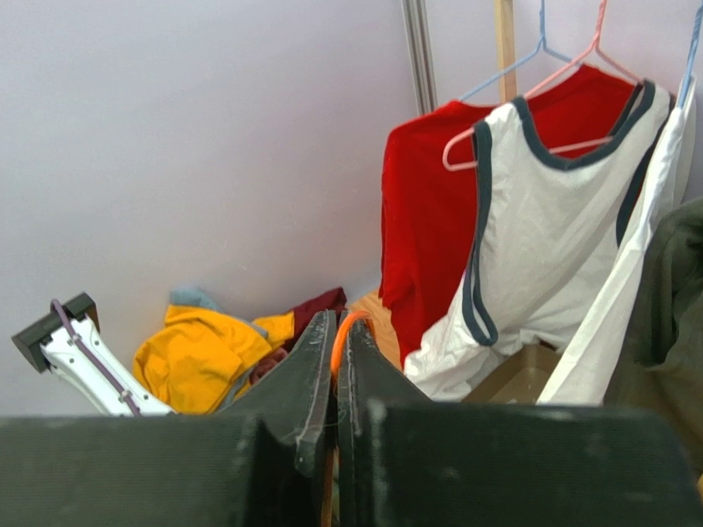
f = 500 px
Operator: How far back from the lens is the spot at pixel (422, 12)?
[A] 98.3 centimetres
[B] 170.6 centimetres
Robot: [A]
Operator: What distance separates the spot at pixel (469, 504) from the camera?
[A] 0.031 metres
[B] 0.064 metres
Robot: [A]
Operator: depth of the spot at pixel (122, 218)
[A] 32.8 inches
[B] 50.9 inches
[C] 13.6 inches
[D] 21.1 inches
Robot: [A]
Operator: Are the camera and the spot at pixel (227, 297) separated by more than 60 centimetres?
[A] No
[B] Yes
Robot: [B]
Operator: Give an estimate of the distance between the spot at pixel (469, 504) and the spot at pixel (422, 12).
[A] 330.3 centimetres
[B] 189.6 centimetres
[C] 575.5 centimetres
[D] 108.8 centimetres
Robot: [D]
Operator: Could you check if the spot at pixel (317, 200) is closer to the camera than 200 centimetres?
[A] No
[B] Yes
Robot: [B]
